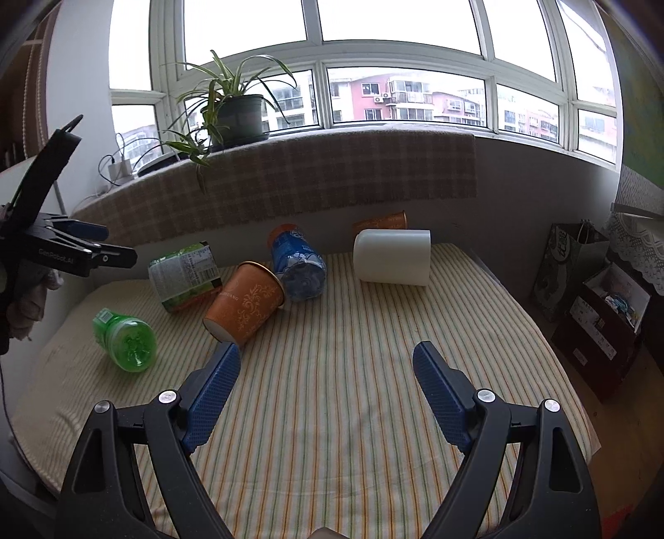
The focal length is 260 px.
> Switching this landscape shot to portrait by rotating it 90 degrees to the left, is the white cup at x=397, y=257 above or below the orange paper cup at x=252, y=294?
Above.
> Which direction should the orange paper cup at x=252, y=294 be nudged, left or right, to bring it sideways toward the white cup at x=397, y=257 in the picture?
Right.
